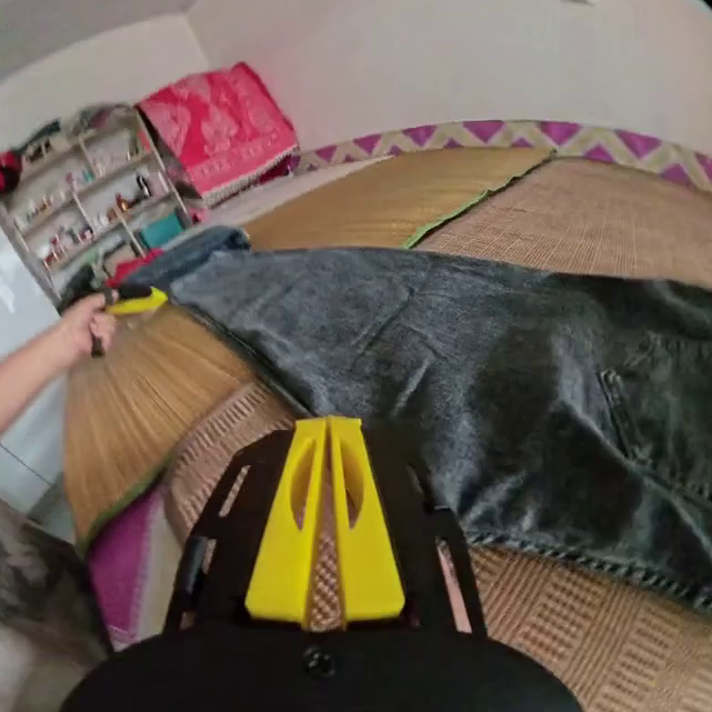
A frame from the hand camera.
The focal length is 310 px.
Depth reading at the gray jeans at (505, 367), in centimeters? Number only.
Answer:
32
What's the distance to the spot at (241, 244) from the camera position, in centimeters? Number only.
Answer:
89
Quick one: the spot at (299, 371) or the spot at (286, 214), which is farther out from the camera?
Answer:
spot at (286, 214)
Can you tell how far the spot at (312, 187) is from the camera, in centimeters? Number only.
Answer:
182
depth from camera for the spot at (167, 237)
Give it in centimeters. Number only.
Answer:
260
I need to know which of the spot at (477, 163) and the spot at (272, 206) is farther from the camera.
Answer:
spot at (272, 206)
